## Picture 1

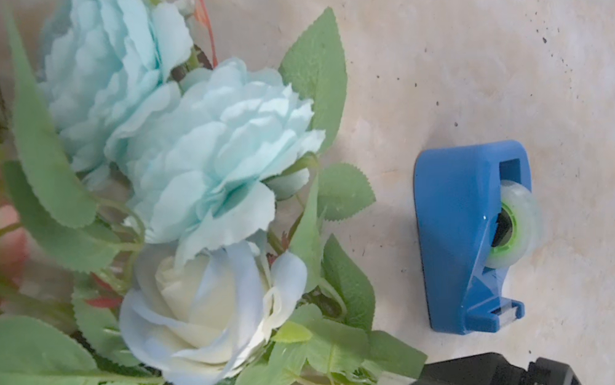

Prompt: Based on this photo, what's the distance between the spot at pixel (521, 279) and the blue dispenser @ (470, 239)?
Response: 144 mm

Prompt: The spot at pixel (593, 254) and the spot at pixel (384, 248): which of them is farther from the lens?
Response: the spot at pixel (593, 254)

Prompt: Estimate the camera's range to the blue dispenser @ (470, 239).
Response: 255 mm

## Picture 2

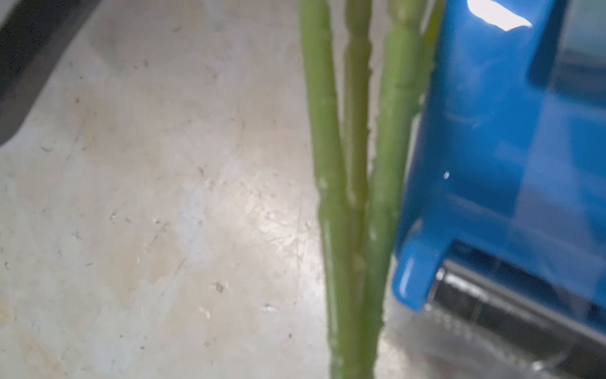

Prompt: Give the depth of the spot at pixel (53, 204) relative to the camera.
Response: 177 mm

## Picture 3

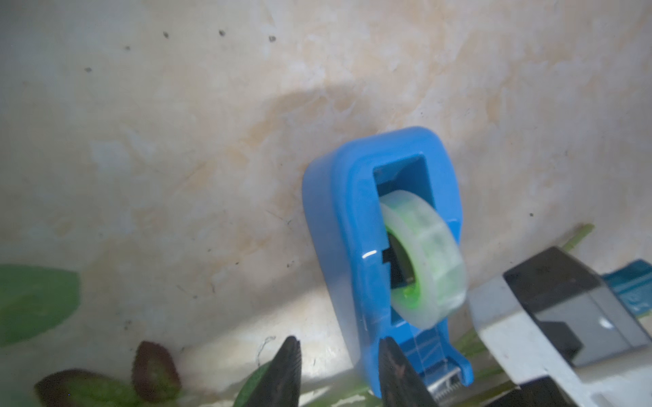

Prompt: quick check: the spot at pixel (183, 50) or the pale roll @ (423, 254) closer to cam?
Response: the pale roll @ (423, 254)

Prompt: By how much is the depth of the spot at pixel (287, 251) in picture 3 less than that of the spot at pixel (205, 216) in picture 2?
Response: 23 mm

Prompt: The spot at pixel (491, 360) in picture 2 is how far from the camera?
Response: 99 mm

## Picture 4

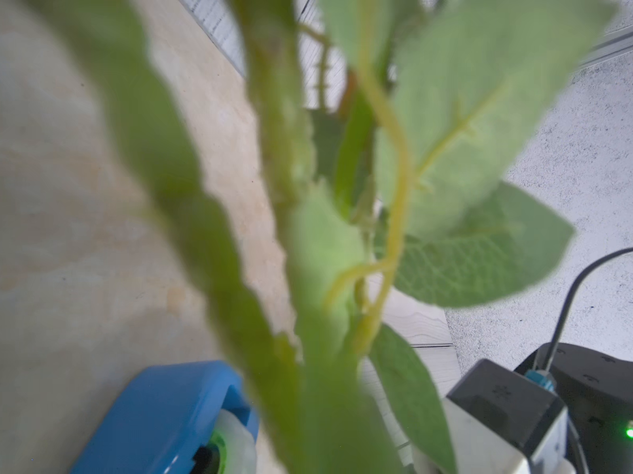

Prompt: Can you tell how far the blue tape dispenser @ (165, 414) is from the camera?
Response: 115 mm

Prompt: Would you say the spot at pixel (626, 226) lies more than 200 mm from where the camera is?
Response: yes

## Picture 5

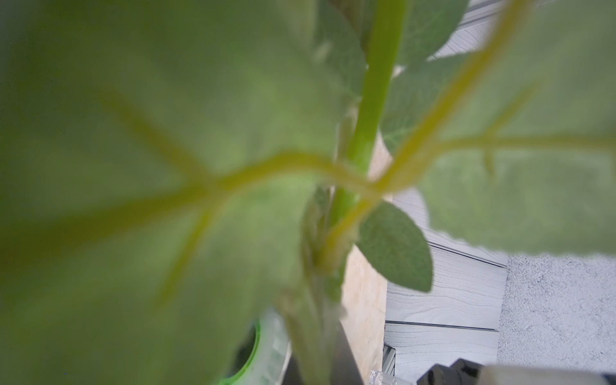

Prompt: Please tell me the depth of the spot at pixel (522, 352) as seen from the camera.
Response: 445 mm

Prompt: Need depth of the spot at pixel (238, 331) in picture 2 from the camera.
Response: 140 mm

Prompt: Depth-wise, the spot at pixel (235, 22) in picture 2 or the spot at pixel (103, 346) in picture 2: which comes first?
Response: the spot at pixel (235, 22) in picture 2

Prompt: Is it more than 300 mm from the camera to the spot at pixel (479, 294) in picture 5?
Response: yes

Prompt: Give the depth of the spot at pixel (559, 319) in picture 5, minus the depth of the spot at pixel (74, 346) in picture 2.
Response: 217 mm

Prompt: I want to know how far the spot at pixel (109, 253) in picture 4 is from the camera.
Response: 146 mm

